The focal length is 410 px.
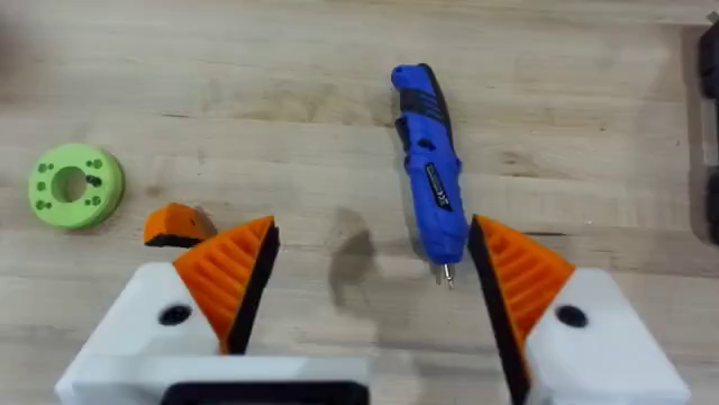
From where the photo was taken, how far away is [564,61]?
45.1cm

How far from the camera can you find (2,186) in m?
0.442

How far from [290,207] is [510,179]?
233mm

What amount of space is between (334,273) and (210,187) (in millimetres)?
161

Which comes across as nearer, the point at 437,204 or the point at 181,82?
the point at 437,204

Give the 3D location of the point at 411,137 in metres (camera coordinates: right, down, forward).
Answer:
(0.047, -0.058, 0.405)

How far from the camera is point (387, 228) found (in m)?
0.426

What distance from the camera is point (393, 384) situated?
40.3 cm

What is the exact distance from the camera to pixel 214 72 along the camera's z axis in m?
0.458

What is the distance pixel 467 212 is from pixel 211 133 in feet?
0.941

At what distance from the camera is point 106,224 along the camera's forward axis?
0.433m

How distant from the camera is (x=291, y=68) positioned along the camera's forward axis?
1.499 feet

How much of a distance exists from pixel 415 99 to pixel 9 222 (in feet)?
1.461

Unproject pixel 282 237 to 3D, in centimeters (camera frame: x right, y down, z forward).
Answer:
(-8.5, 4.3, 42.7)

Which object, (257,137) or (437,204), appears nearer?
(437,204)

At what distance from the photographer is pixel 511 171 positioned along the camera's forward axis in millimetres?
433

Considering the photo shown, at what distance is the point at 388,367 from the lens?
405 millimetres

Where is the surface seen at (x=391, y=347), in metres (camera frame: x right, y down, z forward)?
(0.027, 0.149, 0.408)

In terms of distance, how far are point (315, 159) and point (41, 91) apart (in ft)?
1.047

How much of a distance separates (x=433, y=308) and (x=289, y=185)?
0.195 metres
